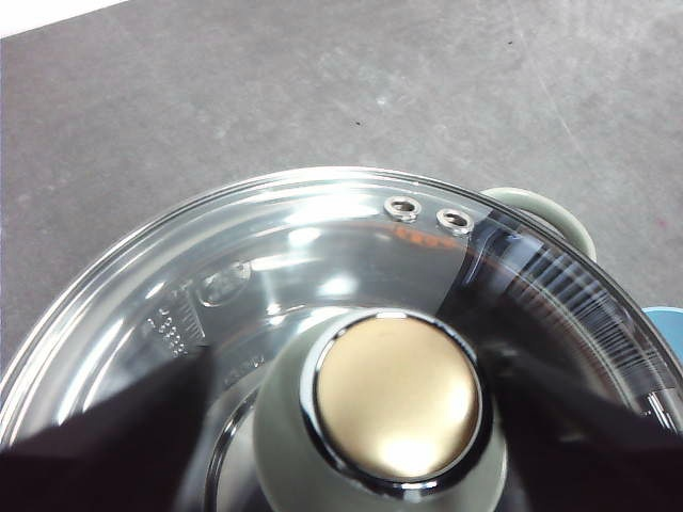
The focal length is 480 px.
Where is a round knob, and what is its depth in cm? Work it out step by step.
Location: (397, 388)
Opposite edges: (398, 317), (398, 480)
Span in the image = 480 - 317 = 163 px
Actual span ≈ 3.8 cm
Depth = focal length × actual span / span in the image = 480 × 3.8 / 163 = 11.2 cm
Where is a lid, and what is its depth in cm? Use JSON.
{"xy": [267, 258], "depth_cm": 21.4}
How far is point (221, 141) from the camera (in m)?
0.41
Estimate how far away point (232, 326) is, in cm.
22.0
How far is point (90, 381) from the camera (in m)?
0.18
